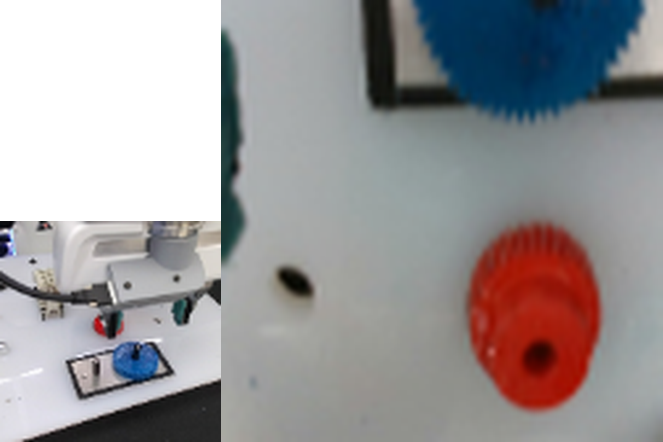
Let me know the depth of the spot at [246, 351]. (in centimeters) 37.3
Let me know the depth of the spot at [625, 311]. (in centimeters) 34.5
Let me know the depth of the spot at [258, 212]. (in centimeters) 33.4
